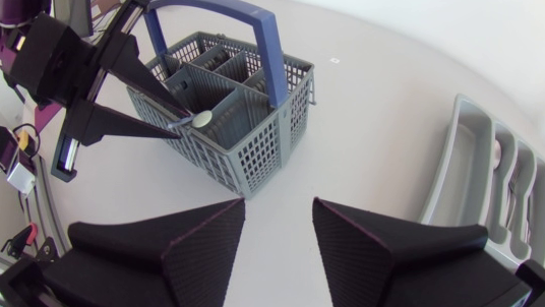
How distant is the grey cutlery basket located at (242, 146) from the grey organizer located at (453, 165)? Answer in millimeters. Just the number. 331
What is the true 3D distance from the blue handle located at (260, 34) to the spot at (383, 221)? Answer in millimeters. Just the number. 149
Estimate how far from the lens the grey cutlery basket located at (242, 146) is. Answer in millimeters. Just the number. 200
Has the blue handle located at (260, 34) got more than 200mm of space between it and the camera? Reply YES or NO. NO
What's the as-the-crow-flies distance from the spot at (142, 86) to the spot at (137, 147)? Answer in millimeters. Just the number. 253
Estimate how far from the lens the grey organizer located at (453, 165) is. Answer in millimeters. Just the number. 289
